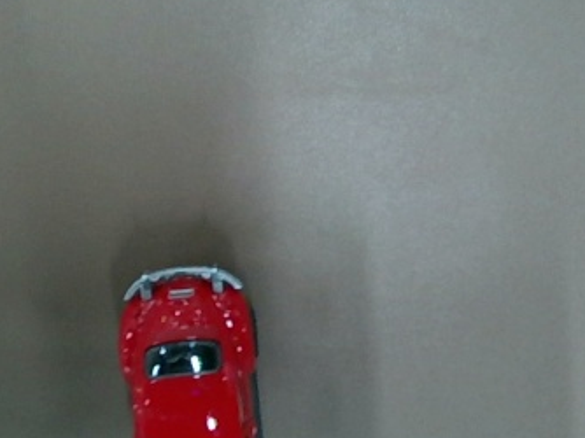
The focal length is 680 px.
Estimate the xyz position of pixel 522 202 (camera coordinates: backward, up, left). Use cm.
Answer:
(-24.5, 0.6, -8.4)

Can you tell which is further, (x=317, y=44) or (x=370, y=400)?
(x=370, y=400)

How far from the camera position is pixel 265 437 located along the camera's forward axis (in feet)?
0.835

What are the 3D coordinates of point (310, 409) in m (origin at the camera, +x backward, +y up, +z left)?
(-0.253, -0.072, -0.007)

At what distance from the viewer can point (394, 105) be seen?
0.777 ft

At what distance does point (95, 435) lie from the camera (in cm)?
25.0

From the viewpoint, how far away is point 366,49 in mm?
233

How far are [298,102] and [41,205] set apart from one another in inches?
3.76

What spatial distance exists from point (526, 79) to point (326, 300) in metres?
0.106

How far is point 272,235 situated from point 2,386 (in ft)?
0.366

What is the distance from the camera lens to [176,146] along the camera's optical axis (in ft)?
0.769

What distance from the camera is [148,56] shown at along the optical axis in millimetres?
229

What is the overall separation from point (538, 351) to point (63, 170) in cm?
18.6

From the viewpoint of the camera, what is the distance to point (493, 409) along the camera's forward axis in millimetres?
258

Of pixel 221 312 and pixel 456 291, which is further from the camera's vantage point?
pixel 456 291

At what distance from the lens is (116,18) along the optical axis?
0.226m

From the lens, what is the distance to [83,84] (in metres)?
0.229

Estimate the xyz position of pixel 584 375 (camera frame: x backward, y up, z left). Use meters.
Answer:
(-0.258, -0.061, -0.113)

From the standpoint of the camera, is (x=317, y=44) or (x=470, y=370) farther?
(x=470, y=370)

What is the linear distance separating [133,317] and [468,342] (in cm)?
12.3

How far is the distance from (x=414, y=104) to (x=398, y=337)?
0.279 ft
